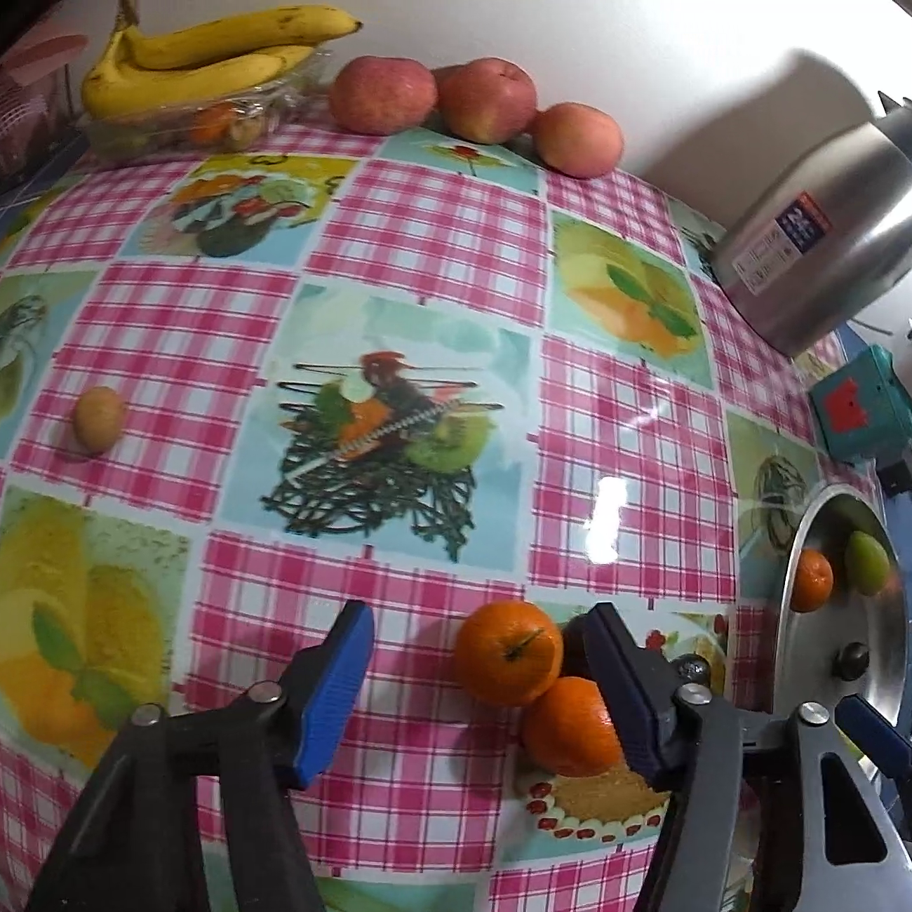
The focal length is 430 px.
Prompt: To get the orange at (x=508, y=644) over to the steel bowl at (x=820, y=656), would it have to go right or left in the image?
(A) left (B) right
Response: (B)

Prompt: In the robot's view, is the orange at (x=508, y=644) narrower than 1cm?
(A) Yes (B) No
Response: (B)

Prompt: is the steel bowl at (x=820, y=656) closer to the camera than the orange at (x=508, y=644) or farther? select one please
(A) closer (B) farther
Response: (B)

